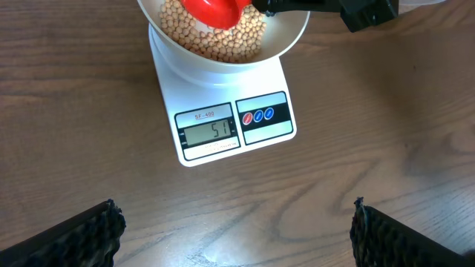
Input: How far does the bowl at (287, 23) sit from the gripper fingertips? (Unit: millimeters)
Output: The gap is 220 millimeters.
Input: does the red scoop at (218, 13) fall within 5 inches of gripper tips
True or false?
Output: False
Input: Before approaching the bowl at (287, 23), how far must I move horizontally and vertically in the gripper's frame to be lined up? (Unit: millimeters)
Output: The sideways and vertical offset from the gripper's axis to the bowl at (287, 23) is 50 millimeters to the right and 66 millimeters up.
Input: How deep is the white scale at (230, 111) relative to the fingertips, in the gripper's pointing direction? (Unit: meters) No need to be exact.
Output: Still 0.20 meters.
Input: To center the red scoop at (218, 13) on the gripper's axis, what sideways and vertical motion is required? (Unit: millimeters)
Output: The sideways and vertical offset from the gripper's axis to the red scoop at (218, 13) is 20 millimeters to the left and 75 millimeters up.
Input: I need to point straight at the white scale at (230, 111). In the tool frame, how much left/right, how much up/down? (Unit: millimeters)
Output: Move the gripper 10 millimeters to the left and 30 millimeters down.
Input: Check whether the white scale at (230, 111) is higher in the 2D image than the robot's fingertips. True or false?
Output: True.
